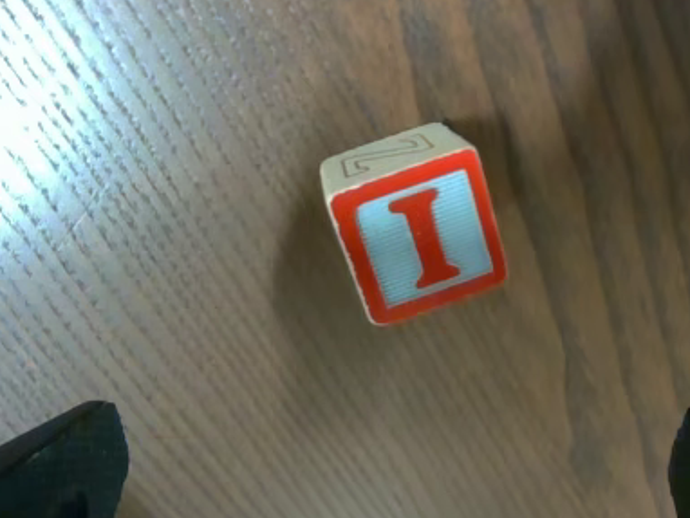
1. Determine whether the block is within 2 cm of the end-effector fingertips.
No
